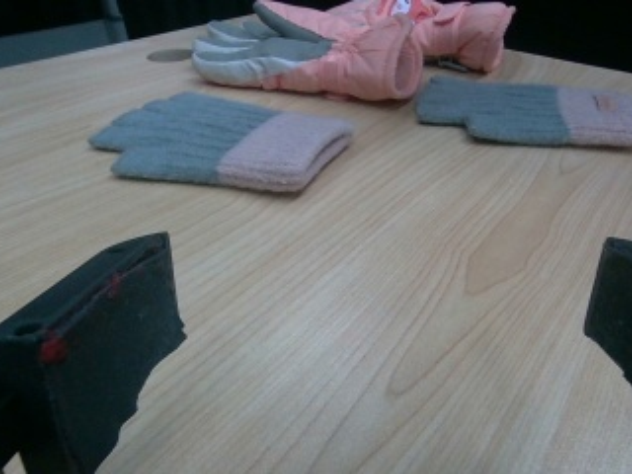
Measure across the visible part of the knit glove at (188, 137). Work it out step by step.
Physical span ≈ 15.6 cm
Edges: (104, 130), (338, 152)
Span in pixels = √((338 − 104)² + (152 − 130)²) = 235 px
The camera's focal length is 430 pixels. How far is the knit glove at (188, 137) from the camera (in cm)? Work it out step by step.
Distance = focal length × physical span / span in pixels = 430 × 15.6 / 235 = 28.5 cm
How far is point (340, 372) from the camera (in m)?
0.15
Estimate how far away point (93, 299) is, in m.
0.07
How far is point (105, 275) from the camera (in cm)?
7.1
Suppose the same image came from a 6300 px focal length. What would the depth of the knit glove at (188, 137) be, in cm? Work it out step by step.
Distance = focal length × physical span / span in pixels = 6300 × 15.6 / 235 = 418.2 cm
